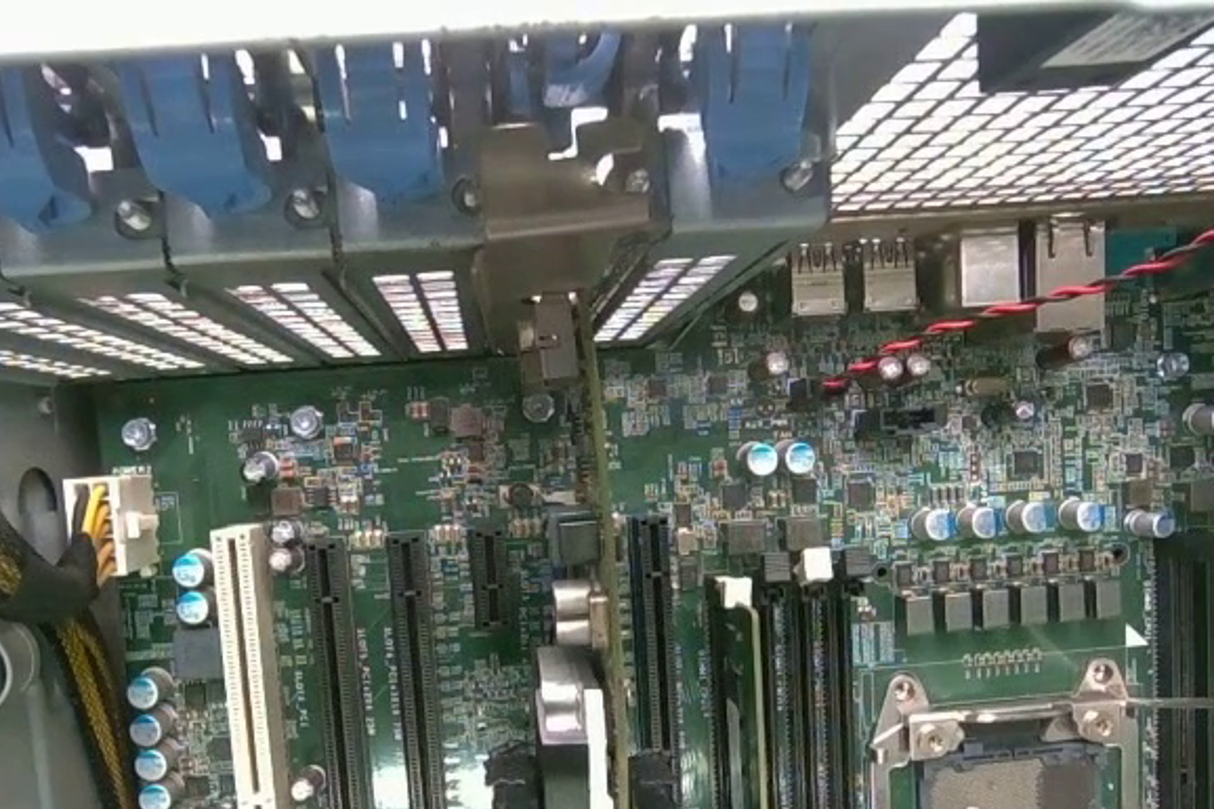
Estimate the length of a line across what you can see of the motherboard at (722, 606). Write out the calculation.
Actual span ≈ 27.7 cm
Edges: (120, 585), (1161, 622)
Apparent span = sqrt((1161 - 120)^2 + (622 - 585)^2) = 1042 px
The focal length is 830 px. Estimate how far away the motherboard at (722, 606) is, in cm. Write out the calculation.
Depth = focal length * actual span / apparent span = 830 * 27.7 / 1042 = 22.1 cm
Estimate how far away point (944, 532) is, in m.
0.215
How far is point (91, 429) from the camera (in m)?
0.206
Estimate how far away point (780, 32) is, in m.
0.084
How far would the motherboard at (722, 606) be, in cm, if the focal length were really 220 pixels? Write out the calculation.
Depth = focal length * actual span / apparent span = 220 * 27.7 / 1042 = 5.8 cm
